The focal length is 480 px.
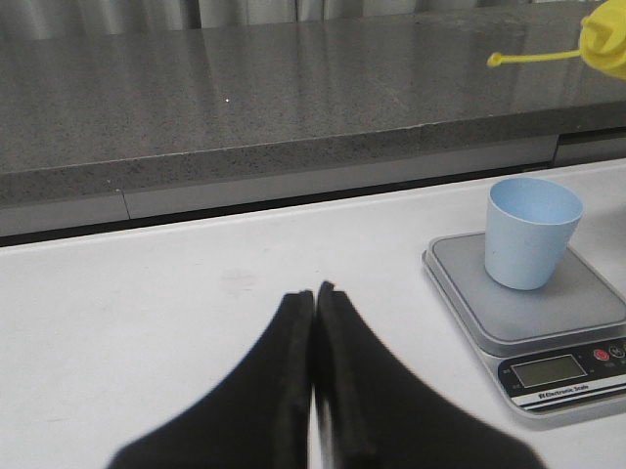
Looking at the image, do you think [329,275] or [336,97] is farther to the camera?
[336,97]

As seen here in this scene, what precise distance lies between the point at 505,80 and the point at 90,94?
0.628m

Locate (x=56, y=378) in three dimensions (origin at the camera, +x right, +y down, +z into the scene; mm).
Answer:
(-221, 142, 414)

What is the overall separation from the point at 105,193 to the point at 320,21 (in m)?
0.734

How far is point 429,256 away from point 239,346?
0.685ft

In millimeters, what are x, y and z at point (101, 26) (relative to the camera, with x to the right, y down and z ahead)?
(-467, -409, 1064)

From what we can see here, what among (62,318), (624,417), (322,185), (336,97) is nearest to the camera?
(624,417)

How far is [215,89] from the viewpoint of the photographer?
2.420 ft

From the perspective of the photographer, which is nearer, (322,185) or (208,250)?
(208,250)

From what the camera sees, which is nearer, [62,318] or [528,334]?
[528,334]

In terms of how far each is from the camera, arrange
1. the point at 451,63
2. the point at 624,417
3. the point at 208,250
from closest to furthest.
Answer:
the point at 624,417 → the point at 208,250 → the point at 451,63

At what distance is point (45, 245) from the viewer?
1.880ft

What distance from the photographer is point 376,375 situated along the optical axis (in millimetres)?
80

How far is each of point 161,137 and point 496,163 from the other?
1.499 ft

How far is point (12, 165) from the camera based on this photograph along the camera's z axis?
54.1 centimetres

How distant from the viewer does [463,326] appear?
43.1 cm

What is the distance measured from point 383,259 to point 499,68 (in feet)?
1.428

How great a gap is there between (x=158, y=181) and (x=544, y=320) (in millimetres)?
430

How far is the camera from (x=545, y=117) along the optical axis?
0.639m

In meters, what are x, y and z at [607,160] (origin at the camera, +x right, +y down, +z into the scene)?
(0.435, -0.077, 0.716)

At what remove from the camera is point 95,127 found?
62.3cm

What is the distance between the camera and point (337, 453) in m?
0.071

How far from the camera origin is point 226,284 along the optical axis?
509 millimetres
